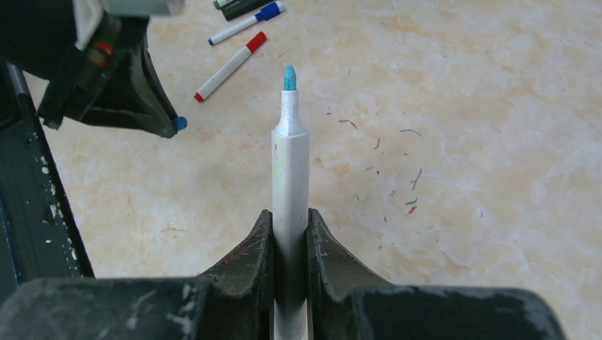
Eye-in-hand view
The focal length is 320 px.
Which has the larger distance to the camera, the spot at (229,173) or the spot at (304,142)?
the spot at (229,173)
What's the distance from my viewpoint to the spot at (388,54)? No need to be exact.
15 inches
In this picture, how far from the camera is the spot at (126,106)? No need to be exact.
10 inches
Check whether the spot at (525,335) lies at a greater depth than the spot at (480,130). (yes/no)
no
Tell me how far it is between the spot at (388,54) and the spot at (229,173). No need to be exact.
9 inches
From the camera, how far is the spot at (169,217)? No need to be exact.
14 inches
